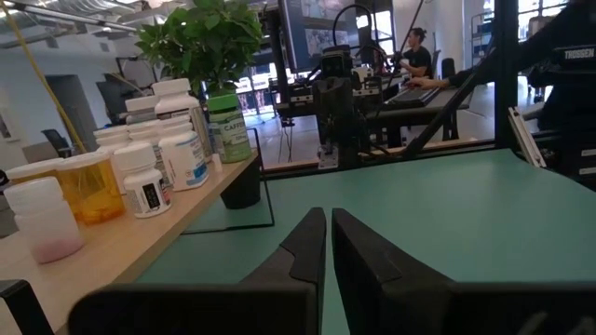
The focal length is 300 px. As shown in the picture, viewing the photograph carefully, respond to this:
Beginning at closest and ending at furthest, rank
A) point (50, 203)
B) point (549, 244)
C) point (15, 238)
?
point (50, 203) → point (15, 238) → point (549, 244)

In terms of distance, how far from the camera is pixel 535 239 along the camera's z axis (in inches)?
14.98

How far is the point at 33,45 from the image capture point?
396.1cm

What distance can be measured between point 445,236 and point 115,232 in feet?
1.319

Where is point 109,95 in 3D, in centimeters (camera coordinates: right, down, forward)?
(-265.1, -104.0, 414.5)

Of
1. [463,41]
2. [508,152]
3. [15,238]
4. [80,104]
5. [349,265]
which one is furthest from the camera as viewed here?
[80,104]

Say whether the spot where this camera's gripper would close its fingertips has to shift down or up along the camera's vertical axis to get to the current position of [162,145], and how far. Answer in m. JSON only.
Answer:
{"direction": "up", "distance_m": 0.046}

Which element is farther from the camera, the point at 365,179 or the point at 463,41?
the point at 463,41

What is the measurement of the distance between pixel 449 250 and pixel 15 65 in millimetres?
5878

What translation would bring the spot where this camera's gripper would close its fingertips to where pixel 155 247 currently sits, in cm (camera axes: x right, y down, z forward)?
(-12.3, 4.2, 12.4)

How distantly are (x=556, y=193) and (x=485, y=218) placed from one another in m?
0.140

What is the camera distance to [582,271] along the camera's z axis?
1.037 ft

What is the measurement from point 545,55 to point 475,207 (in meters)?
0.476

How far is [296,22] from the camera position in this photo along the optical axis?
1.202 meters

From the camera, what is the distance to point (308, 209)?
1.909 ft

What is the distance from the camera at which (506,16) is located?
622 millimetres

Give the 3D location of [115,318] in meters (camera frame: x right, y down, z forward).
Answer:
(-0.023, 0.018, 0.036)

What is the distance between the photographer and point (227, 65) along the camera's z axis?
0.577 meters

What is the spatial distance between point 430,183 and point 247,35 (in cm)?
45.4

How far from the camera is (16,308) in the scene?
136mm

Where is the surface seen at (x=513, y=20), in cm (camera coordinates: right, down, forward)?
(44.3, -31.3, 62.1)

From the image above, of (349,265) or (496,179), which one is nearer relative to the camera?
(349,265)

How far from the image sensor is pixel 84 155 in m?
0.293

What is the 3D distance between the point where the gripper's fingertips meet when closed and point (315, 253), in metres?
0.039

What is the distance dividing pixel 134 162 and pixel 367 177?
512 mm

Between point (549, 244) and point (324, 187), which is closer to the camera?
point (549, 244)

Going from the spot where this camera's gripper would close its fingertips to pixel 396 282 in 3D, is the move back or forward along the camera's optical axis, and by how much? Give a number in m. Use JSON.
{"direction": "back", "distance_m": 0.052}
